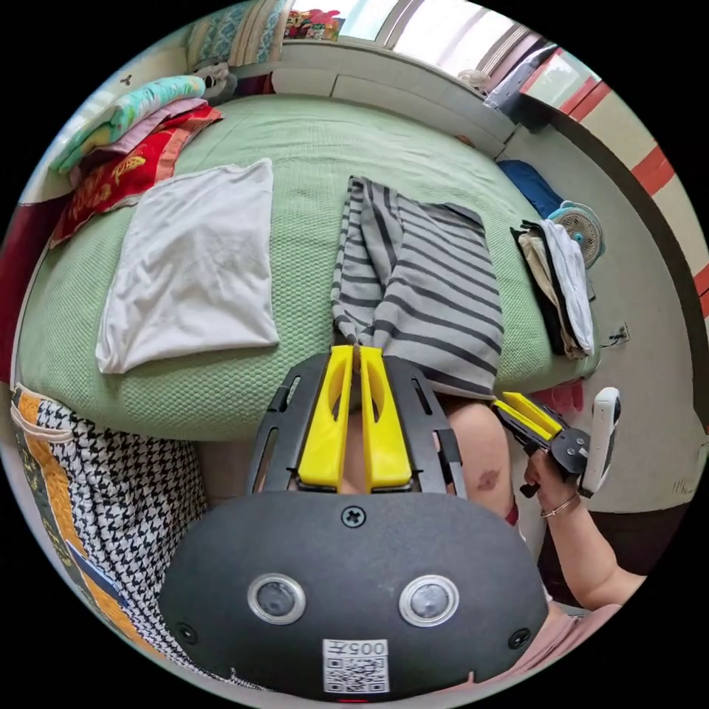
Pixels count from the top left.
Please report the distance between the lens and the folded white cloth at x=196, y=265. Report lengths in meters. 0.241 meters
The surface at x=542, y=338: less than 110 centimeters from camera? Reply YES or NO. YES
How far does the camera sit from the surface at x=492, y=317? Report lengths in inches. 14.0 inches
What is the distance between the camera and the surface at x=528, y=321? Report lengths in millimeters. 444 millimeters
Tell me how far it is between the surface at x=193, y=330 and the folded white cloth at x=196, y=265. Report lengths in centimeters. 10.3 centimeters
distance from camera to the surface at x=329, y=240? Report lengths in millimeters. 332 millimeters
